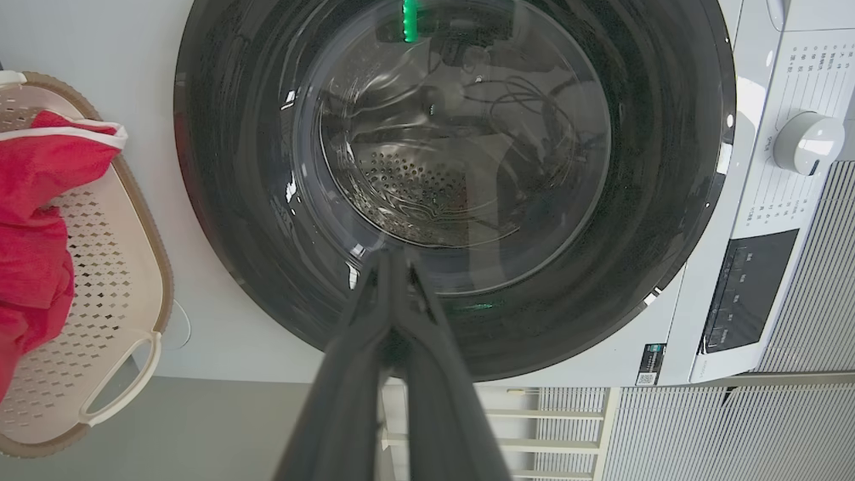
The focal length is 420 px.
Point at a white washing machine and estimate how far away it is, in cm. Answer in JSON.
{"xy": [496, 80], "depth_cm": 35.0}
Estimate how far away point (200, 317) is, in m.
0.479
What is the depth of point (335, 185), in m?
0.411
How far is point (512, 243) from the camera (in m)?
0.403
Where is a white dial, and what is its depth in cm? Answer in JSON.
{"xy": [810, 135], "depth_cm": 31.9}
